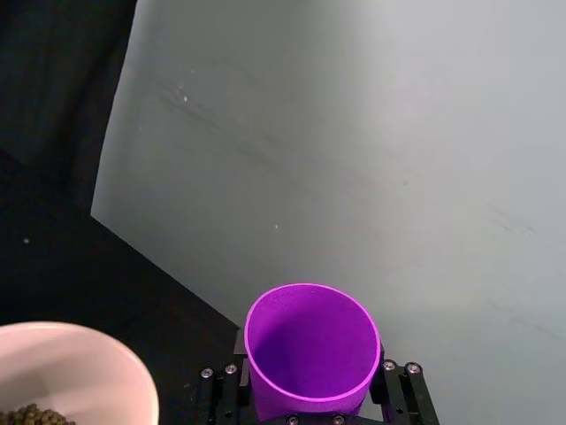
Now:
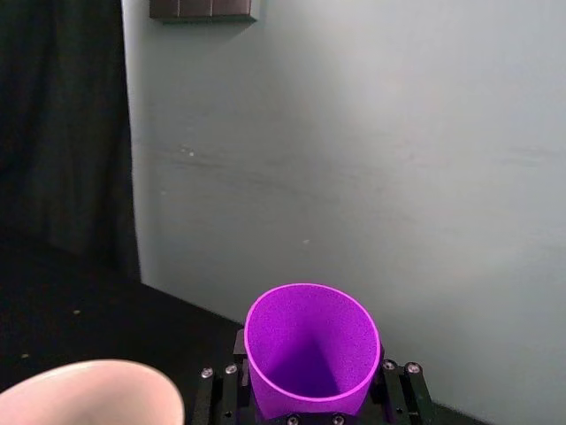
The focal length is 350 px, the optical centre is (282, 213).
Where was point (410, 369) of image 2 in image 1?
on the gripper
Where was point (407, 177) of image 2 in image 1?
[394, 200]
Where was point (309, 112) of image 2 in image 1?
[323, 103]
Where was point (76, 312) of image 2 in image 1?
[26, 241]
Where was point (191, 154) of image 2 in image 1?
[184, 99]
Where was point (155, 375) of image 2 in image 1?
[127, 352]
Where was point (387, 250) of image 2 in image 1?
[351, 260]
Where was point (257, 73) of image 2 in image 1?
[284, 42]
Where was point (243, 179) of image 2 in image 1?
[233, 144]
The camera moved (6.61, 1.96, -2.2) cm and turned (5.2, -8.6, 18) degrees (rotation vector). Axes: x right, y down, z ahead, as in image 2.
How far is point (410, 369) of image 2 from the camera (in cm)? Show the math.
Same point in image 1: it moves with the camera, so can't triangulate
Estimated depth ~ 13.5 cm
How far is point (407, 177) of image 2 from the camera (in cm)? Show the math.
Same point in image 1: (394, 200)
Lens distortion: small
With the camera's turn undone = (394, 200) rotated by (-5.2, 8.6, -18) degrees = (449, 187)
Disparity in x = 449 - 407 = 42 px
Pixels from centre = 449 - 282 = 167 px
Depth = (focal length * move right - pixels from centre * move ahead) / disparity = (350 * 6.61 - 167 * (-2.2)) / 42 = (2313.5 - (-367.4)) / 42 = 2680.9 / 42 = 63.8 cm
